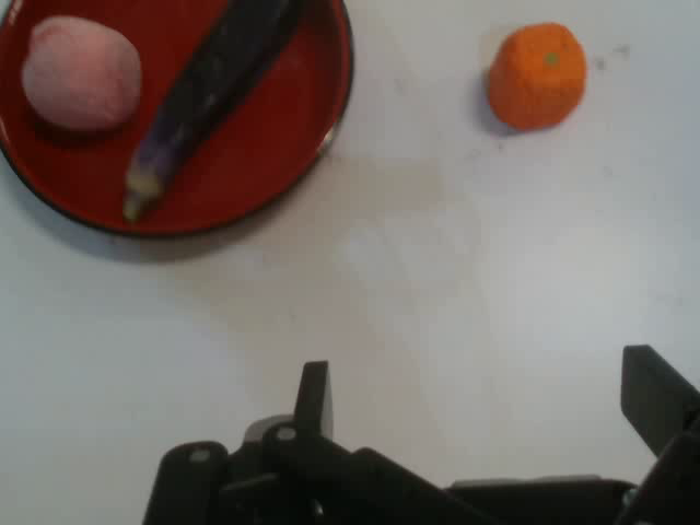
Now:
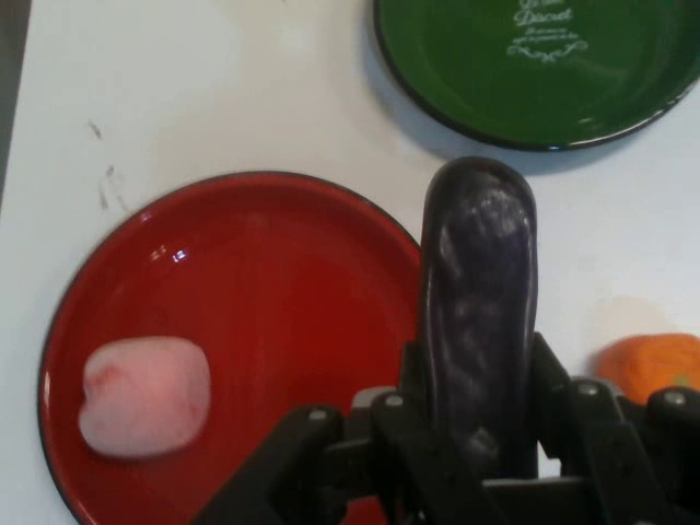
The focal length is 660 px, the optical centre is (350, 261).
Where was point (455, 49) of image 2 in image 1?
out of view
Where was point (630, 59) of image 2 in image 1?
out of view
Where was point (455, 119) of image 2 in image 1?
out of view
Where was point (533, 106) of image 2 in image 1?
out of view
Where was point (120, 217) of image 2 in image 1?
out of view
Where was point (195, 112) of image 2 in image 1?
out of view
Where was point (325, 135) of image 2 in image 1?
out of view
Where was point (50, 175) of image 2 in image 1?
out of view
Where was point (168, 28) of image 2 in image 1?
out of view
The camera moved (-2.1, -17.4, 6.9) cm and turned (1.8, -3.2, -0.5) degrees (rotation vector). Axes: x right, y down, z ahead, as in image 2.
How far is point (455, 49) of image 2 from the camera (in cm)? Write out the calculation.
In image 1: out of view, so can't triangulate
Depth: about 45.2 cm
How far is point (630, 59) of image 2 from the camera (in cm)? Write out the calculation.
In image 1: out of view, so can't triangulate
Depth: about 43.8 cm
